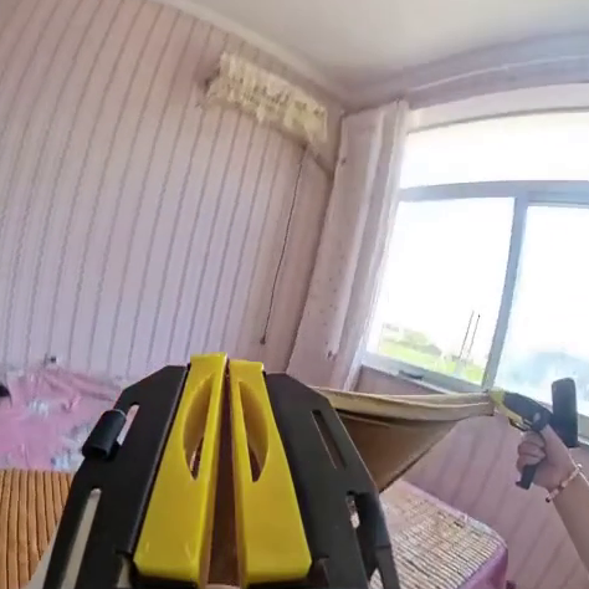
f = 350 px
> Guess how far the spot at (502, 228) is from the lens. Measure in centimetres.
Approx. 223.6 centimetres.
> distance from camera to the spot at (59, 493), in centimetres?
Approx. 66.3 centimetres.
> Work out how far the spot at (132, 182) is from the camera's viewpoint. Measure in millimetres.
Approx. 1973 millimetres.
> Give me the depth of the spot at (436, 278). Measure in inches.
Approx. 98.2 inches.
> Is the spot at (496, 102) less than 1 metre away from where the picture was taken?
No.
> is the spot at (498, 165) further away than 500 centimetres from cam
No.
